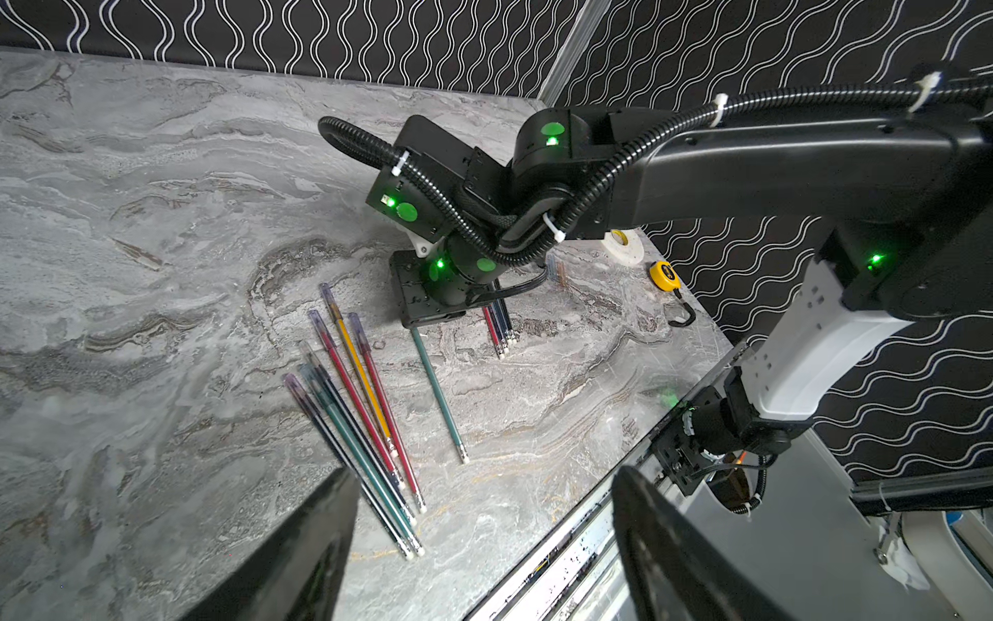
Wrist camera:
how much left or right till im lined up with the lone teal pencil near x=439, y=398
Measure in cm. left by 5.4 centimetres
How far past the fingertips, in the pointing direction, is the lone teal pencil near x=439, y=398 (cm)? roughly 23.4 centimetres
